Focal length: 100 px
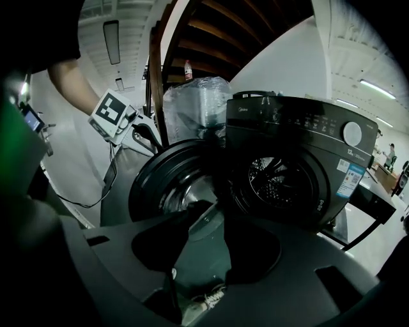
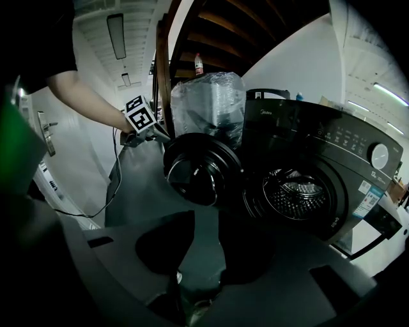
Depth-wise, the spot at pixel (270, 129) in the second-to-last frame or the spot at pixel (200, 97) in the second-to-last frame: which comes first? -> Pretty sure it's the spot at pixel (270, 129) in the second-to-last frame.
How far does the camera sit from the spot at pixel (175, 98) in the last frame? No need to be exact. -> Estimated at 76 cm.
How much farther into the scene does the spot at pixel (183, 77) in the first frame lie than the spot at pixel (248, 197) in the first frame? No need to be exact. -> Roughly 65 cm.
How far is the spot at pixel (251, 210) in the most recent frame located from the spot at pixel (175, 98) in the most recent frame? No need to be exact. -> roughly 107 cm
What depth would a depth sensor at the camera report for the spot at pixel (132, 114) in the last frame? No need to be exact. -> 20 cm from the camera.
